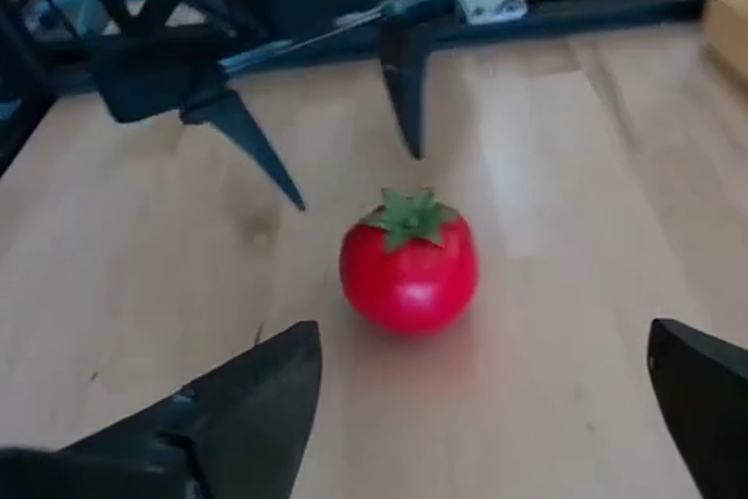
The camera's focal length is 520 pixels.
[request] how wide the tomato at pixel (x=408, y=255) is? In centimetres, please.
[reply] 6.5 cm
